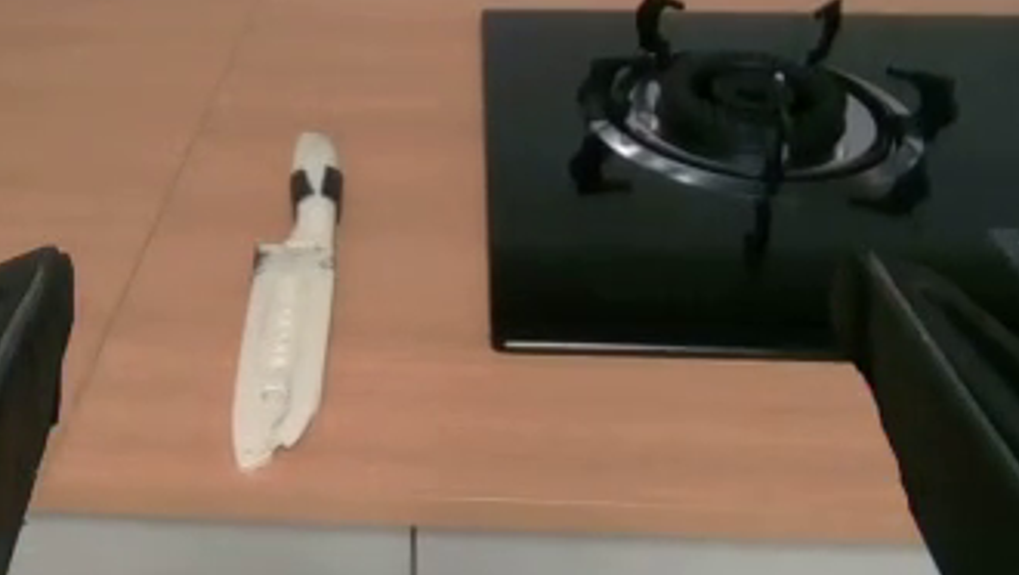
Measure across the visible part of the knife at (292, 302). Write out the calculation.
Physical span ≈ 3.9 cm
Edge pixels: (250, 297), (330, 308)
Span in pixels = sqrt((330 - 250)^2 + (308 - 297)^2) = 81 px
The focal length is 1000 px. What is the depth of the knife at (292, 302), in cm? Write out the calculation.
Distance = focal length * physical span / span in pixels = 1000 * 3.9 / 81 = 48.1 cm
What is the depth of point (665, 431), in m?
0.422
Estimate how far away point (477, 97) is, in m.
0.676
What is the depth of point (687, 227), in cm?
53.9
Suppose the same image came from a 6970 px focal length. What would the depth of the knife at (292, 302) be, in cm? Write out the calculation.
Distance = focal length * physical span / span in pixels = 6970 * 3.9 / 81 = 335.6 cm
